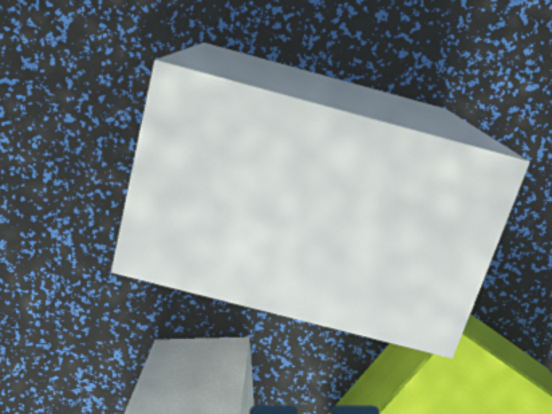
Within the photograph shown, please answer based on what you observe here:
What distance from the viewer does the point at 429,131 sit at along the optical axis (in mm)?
135

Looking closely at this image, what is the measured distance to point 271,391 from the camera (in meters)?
0.235

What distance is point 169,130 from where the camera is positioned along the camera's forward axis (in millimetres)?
132

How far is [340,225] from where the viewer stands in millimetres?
137

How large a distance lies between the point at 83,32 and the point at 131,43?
0.050 ft

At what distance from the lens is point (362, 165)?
133 mm

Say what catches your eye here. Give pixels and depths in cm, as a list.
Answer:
- block [314,198]: 13.5 cm

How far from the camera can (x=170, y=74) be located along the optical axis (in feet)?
0.421

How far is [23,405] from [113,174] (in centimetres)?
9.8

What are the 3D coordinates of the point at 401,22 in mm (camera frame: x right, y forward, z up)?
(38, 196, 57)

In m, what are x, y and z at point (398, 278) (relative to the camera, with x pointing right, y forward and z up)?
(0.027, 0.140, -0.016)

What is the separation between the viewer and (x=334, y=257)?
5.47 inches

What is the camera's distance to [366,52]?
19.9 cm
